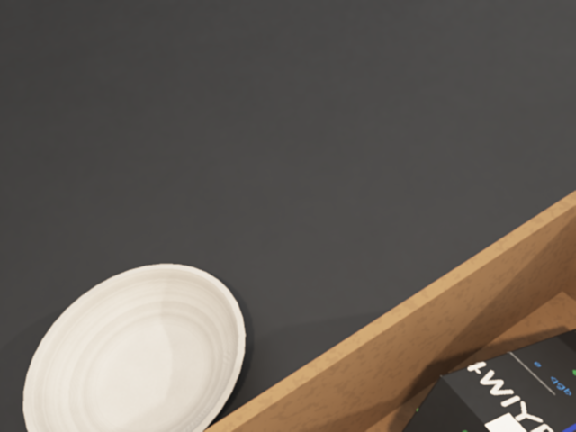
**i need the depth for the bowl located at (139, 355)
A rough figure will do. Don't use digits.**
Twenty-six centimetres.

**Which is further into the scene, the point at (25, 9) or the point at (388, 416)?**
The point at (25, 9).

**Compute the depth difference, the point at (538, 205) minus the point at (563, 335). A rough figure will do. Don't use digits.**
Ten centimetres.

